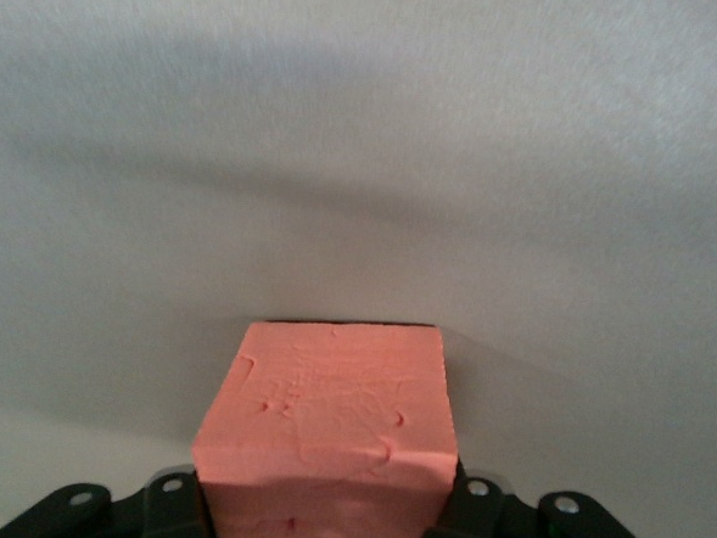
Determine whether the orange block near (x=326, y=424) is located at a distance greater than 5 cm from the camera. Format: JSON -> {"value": true}
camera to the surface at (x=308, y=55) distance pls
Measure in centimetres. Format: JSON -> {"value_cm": 12.8}
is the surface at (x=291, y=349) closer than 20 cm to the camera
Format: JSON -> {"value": true}
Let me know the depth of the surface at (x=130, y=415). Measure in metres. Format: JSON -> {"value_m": 0.181}
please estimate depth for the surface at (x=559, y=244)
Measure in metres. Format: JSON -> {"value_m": 0.137}
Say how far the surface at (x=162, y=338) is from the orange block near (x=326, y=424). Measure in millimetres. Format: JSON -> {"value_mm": 81}
